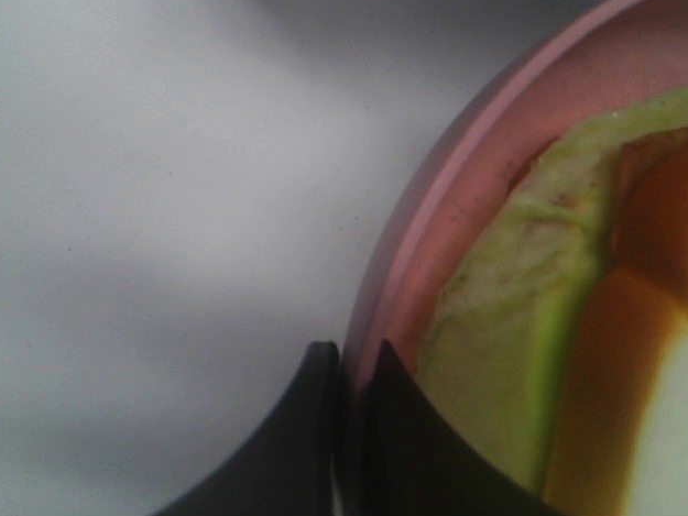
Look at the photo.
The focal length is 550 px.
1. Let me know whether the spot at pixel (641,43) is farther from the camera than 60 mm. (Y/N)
Y
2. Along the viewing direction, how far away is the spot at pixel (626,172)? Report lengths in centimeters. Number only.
11.6
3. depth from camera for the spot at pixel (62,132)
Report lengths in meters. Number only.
0.214
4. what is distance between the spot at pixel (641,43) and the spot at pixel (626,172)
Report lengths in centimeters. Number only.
2.9
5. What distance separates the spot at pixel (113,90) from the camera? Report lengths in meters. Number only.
0.217
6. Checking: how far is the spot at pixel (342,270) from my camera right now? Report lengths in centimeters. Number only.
26.6
